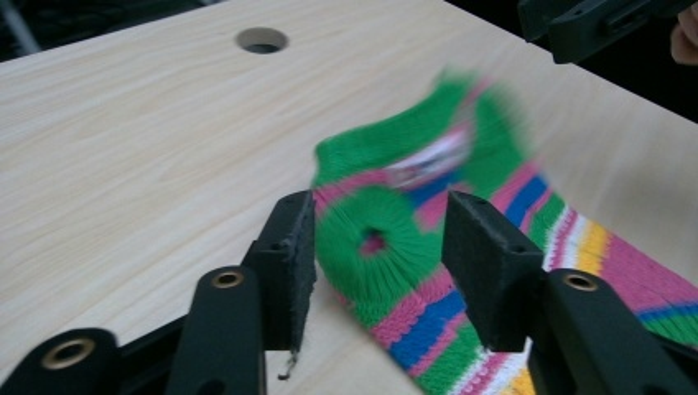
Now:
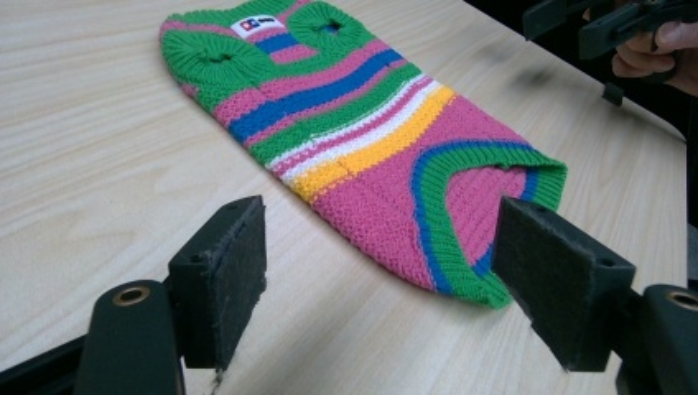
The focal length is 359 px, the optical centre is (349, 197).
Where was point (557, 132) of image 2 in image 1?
out of view
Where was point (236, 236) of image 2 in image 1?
on the gripper
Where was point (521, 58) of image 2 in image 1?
[662, 143]
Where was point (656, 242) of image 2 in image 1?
out of view
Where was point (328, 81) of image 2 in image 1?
hidden
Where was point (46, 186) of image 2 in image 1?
out of view
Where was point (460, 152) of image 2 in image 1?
hidden
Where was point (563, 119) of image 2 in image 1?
out of view
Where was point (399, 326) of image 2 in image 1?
out of view
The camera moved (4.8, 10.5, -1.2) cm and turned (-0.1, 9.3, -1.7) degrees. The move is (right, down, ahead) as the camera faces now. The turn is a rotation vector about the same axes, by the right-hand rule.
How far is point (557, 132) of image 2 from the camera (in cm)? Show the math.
In image 1: out of view, so can't triangulate
Depth by eye ≈ 29.8 cm
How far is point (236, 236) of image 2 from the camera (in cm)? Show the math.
In image 1: it moves with the camera, so can't triangulate
Depth by eye ≈ 7.8 cm
